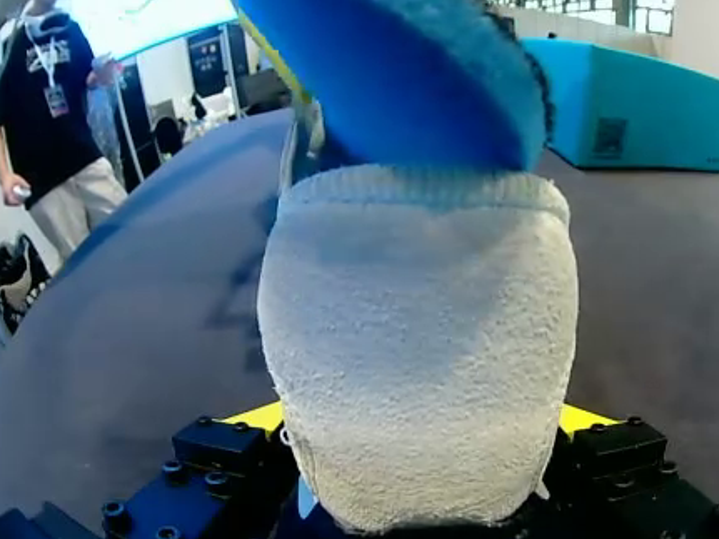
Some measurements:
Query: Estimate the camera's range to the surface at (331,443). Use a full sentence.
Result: The camera is separated from the surface at (331,443) by 6.8 cm.
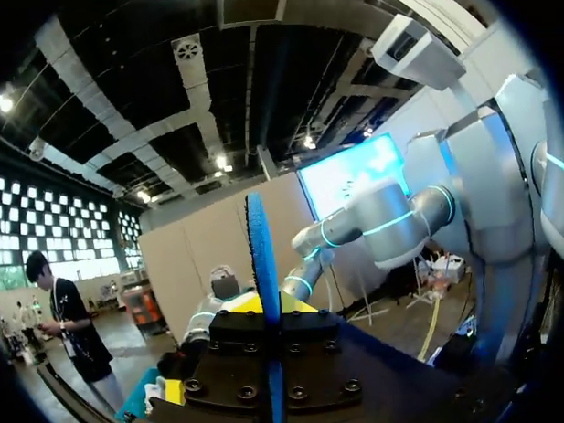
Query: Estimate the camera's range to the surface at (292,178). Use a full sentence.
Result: The camera is separated from the surface at (292,178) by 216.6 cm.
